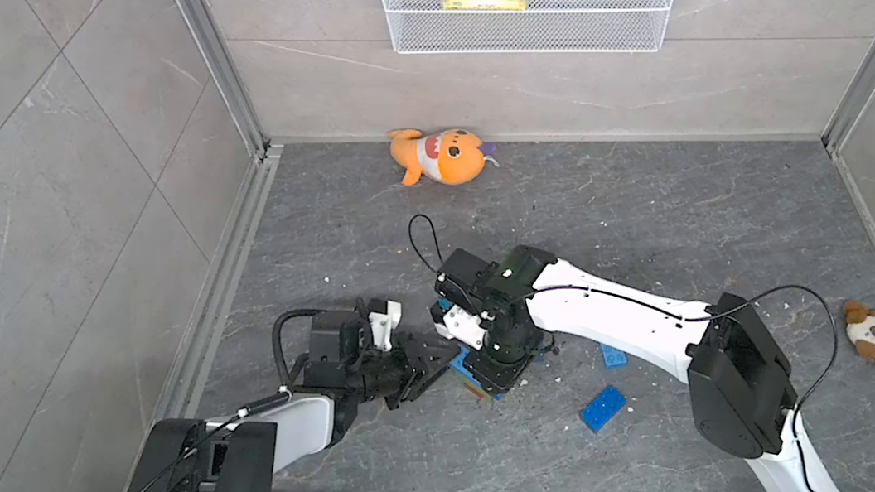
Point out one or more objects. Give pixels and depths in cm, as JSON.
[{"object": "orange plush fish toy", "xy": [454, 157], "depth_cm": 108.5}, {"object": "blue lego brick", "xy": [604, 407], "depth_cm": 86.8}]
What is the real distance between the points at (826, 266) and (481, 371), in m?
0.656
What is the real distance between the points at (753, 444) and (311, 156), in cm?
96.3
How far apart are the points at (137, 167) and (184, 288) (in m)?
0.271
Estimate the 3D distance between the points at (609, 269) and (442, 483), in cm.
43.1
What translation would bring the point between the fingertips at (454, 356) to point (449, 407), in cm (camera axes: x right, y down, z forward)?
-0.8, 7.8, 0.7
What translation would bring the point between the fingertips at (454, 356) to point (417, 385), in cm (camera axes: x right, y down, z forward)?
-4.2, 1.8, -7.6
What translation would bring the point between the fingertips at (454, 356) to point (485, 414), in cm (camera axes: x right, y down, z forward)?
4.6, 8.4, -0.2
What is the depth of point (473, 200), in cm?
113.8
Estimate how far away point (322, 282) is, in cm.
102.7
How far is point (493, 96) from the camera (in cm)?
118.8
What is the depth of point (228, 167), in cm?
117.3
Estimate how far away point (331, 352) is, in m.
0.724
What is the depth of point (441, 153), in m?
1.096
